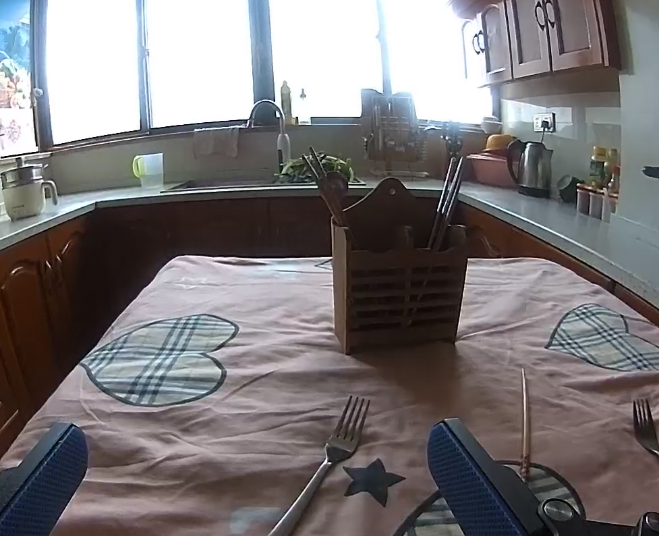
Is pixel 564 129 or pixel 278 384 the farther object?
pixel 564 129

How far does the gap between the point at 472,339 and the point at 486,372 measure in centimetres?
8.1

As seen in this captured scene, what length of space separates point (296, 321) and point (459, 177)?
0.899 feet

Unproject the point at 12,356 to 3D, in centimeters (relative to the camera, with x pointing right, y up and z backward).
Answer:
(-89.7, -24.1, -91.9)

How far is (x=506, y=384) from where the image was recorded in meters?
0.388

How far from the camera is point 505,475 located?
3.15 inches

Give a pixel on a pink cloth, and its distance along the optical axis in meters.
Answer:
(204, 433), 0.305 meters

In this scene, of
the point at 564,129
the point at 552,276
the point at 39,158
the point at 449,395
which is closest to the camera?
the point at 449,395

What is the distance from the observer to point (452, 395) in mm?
374

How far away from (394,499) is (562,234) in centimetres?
82.2

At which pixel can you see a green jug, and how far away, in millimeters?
(150,171), 1745 millimeters

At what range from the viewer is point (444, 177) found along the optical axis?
1889mm

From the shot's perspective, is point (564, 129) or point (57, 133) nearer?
point (564, 129)

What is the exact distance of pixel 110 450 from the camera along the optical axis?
0.270m

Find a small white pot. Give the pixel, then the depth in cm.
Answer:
[26,192], 116.3 cm

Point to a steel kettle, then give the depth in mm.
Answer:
[533, 168], 1526 mm

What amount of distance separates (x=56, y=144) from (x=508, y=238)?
7.863 ft

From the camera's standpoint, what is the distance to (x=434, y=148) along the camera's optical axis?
1855mm

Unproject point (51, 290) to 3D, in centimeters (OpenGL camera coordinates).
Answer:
(-90.6, -6.1, -115.0)

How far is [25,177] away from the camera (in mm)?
1155

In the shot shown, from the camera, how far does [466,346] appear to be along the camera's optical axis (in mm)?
468
